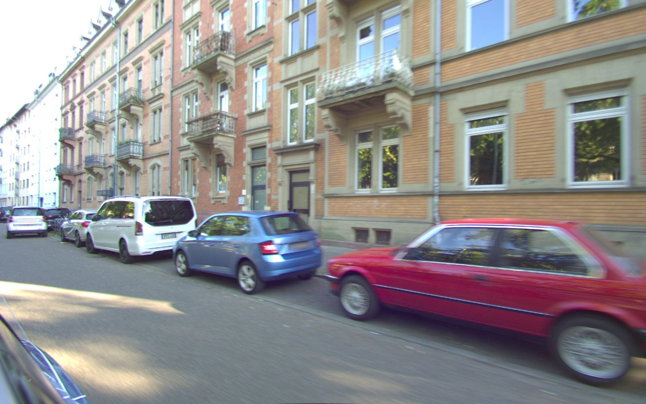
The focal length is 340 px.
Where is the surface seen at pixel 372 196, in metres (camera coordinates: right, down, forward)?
(1.73, -0.14, 10.55)

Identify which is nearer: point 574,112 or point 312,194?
point 574,112

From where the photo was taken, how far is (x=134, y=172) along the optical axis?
80.2ft

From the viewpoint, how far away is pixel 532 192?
25.7 ft

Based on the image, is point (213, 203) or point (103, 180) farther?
point (103, 180)

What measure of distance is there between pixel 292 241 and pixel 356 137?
625 centimetres

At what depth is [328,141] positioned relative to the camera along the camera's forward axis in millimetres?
11852

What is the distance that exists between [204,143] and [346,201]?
9.32 metres

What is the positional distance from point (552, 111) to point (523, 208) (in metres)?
2.23

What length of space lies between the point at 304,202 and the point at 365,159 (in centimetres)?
285

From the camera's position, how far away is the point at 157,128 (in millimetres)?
22066

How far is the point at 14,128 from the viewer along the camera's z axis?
209 ft

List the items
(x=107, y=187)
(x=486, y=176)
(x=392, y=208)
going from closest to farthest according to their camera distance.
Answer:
(x=392, y=208)
(x=486, y=176)
(x=107, y=187)

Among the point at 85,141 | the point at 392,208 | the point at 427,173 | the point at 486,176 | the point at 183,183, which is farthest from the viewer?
the point at 85,141

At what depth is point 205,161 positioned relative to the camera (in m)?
17.3

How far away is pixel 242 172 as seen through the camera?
610 inches

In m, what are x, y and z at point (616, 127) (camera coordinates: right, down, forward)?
(10.54, -2.51, 11.83)

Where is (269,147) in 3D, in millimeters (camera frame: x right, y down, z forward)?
(-2035, -2197, 14163)

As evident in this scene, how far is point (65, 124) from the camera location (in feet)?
126

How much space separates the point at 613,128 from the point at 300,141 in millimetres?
11236

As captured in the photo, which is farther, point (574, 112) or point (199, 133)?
point (199, 133)

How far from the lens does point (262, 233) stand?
590cm

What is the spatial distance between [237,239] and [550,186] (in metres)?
6.97
